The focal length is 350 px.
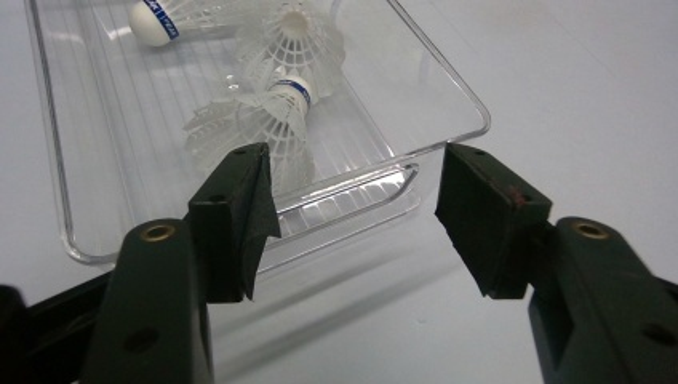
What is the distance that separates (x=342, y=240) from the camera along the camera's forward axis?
0.628 feet

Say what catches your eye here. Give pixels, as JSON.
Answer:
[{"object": "blue band", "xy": [296, 85]}]

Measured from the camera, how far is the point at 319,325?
6.64 inches

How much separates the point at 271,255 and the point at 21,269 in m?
0.112

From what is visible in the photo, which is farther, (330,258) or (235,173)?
(330,258)

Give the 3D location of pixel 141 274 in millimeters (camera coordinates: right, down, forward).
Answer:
(-36, 14, 61)

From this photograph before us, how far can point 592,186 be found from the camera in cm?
24.4

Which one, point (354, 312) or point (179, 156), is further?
point (179, 156)

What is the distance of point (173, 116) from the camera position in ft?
0.688

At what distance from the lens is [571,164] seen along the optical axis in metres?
0.250

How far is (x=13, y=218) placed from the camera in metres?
0.166

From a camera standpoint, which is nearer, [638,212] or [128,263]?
[128,263]

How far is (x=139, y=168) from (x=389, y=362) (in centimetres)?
16.7

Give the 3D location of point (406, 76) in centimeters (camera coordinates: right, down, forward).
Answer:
(5.1, -9.1, 26.5)

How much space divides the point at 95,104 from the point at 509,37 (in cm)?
33.3

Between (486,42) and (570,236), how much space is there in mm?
287

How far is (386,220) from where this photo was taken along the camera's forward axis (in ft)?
0.662

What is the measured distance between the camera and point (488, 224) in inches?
3.33
